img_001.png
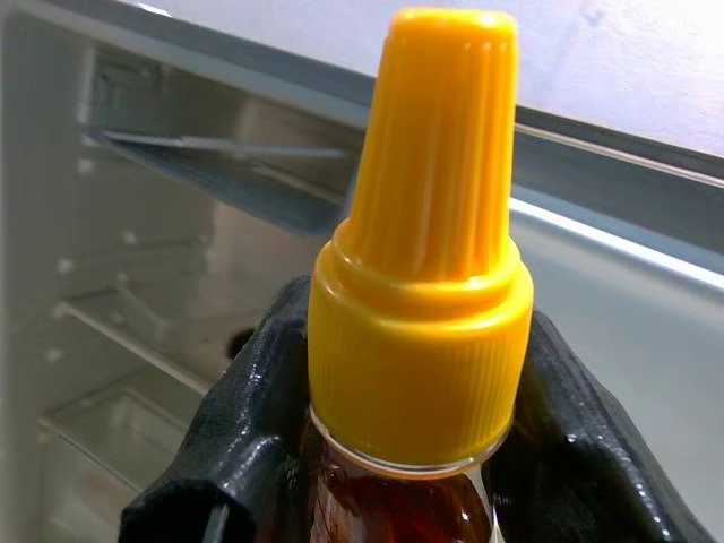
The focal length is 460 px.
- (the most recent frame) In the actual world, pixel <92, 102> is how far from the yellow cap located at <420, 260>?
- The distance of pixel <92, 102> from the yellow cap located at <420, 260> is about 55.3cm.
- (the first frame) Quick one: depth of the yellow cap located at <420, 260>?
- The yellow cap located at <420, 260> lies at roughly 5.6cm from the camera.
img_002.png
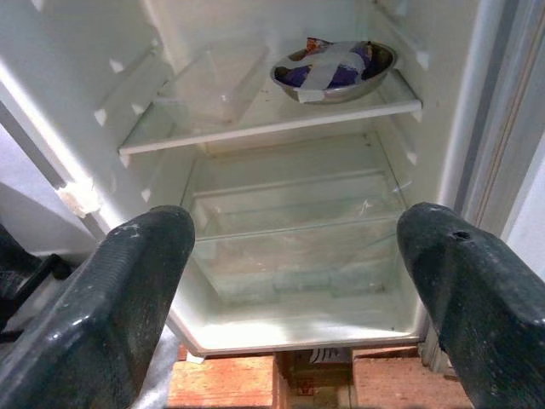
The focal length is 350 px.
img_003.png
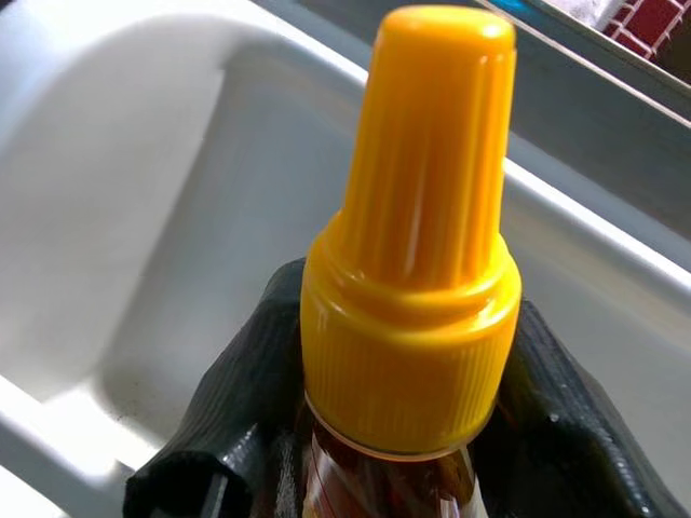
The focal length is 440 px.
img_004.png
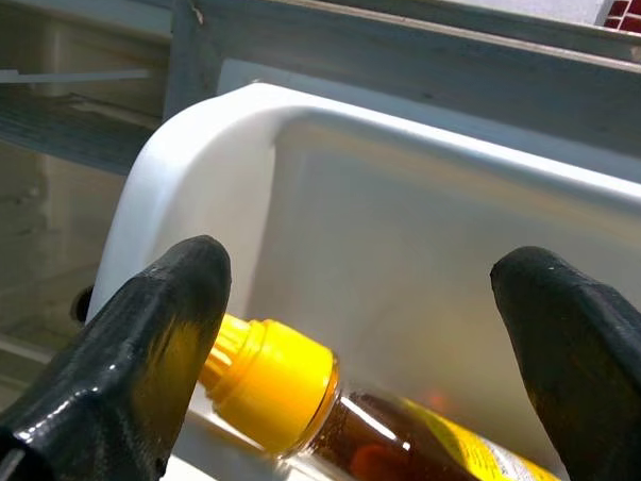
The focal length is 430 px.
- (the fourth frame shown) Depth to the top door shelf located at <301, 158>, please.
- From the lens, the top door shelf located at <301, 158> is about 14.5cm away.
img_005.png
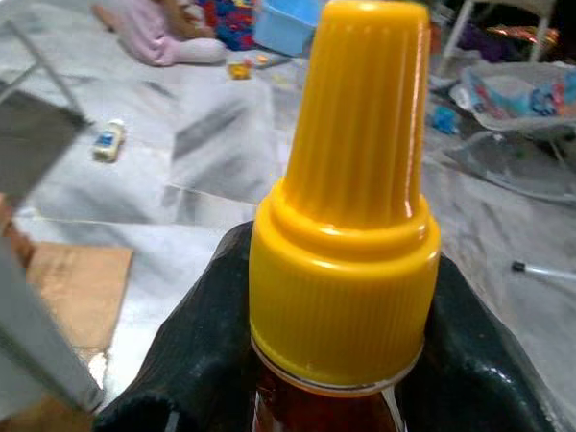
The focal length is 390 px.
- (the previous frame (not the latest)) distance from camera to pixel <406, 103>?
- Seen from the camera, pixel <406, 103> lies at a depth of 15.5cm.
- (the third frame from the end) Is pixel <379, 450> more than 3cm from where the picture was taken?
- yes
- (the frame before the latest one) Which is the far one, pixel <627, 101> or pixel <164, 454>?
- Seen from the camera, of pixel <627, 101> and pixel <164, 454> the further one is pixel <627, 101>.
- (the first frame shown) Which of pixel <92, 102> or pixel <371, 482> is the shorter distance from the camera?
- For pixel <92, 102> versus pixel <371, 482>, closer to the camera is pixel <371, 482>.
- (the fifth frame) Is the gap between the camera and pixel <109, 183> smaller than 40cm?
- no
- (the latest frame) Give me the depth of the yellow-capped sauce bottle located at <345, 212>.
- The yellow-capped sauce bottle located at <345, 212> lies at roughly 5.6cm from the camera.
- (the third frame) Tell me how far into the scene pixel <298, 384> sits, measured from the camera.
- Along the camera's viewing axis, pixel <298, 384> is 6.2cm out.
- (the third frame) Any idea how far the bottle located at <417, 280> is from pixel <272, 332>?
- The vector from the bottle located at <417, 280> to pixel <272, 332> has a length of 2.4cm.
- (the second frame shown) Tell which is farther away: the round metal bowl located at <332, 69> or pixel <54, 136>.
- Checking the round metal bowl located at <332, 69> against pixel <54, 136>, the farther from the camera turns out to be the round metal bowl located at <332, 69>.
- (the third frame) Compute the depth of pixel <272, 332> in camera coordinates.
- The distance from the camera to pixel <272, 332> is 6.5cm.
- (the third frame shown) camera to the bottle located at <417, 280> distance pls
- The distance from the camera to the bottle located at <417, 280> comes out to 5.4cm.
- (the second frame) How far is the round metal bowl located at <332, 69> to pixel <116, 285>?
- The round metal bowl located at <332, 69> and pixel <116, 285> are 42.1cm apart.
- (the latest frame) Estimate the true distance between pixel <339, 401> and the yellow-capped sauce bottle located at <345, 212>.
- The straight-line distance between pixel <339, 401> and the yellow-capped sauce bottle located at <345, 212> is 3.1cm.
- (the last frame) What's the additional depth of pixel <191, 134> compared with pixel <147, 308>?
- With pixel <147, 308> set to zero depth, pixel <191, 134> sits at 33.5cm.
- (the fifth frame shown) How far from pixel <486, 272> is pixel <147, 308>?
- Pixel <486, 272> lies at a distance from pixel <147, 308> of about 93.8cm.
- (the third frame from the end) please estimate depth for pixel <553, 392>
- The distance between the lens and pixel <553, 392> is 5.7cm.
